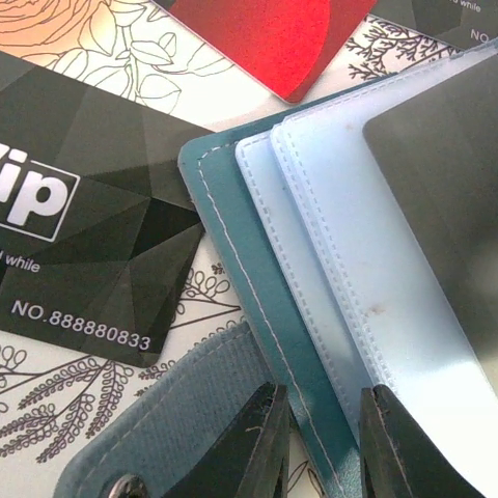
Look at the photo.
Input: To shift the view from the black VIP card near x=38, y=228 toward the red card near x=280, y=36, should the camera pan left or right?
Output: right
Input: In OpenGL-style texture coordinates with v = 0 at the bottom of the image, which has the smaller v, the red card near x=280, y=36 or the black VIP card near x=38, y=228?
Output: the black VIP card
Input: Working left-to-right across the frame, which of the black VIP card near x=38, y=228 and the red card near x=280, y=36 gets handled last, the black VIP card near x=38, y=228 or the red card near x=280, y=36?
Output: the red card
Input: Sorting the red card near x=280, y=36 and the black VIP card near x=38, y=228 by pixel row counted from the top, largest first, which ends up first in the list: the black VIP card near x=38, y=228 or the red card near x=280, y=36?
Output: the black VIP card
